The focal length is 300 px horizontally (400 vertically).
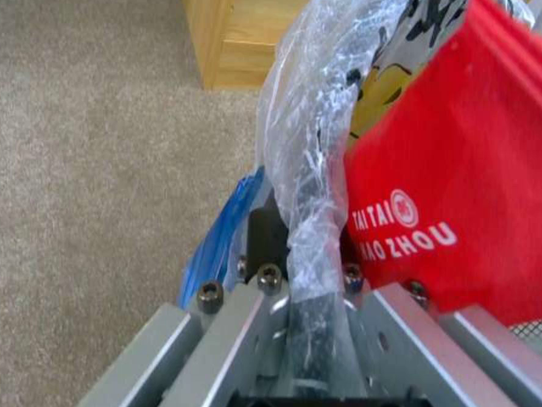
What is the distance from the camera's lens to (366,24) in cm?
12.3

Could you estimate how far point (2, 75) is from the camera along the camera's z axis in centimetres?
41.7

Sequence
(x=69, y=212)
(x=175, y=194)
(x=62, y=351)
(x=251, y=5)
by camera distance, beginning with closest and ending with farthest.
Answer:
1. (x=62, y=351)
2. (x=69, y=212)
3. (x=175, y=194)
4. (x=251, y=5)

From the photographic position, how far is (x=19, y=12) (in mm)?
468

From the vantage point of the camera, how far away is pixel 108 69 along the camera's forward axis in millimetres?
485

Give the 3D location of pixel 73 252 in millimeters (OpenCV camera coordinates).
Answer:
(-243, 45, 360)

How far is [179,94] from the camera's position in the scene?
1.686 feet

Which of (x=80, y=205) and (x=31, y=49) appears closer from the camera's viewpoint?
(x=80, y=205)

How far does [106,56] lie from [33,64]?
10.2 centimetres

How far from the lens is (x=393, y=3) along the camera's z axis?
0.123 m

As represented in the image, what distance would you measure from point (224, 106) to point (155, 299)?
0.282 meters

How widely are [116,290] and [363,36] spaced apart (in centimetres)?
35.3

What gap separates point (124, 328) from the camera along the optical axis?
0.348 m

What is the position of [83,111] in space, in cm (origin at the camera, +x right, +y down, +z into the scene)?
(-28.1, -10.3, 43.9)

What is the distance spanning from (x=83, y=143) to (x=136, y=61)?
0.153 m

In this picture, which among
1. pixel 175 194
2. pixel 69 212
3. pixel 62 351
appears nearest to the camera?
pixel 62 351

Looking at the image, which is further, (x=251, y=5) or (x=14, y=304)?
(x=251, y=5)

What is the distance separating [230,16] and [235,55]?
55 mm

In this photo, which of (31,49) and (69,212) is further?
(31,49)

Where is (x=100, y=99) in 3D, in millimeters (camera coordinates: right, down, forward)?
(-265, -121, 457)

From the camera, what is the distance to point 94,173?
1.339 ft

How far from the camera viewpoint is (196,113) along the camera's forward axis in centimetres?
51.0

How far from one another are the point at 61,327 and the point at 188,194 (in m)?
0.199
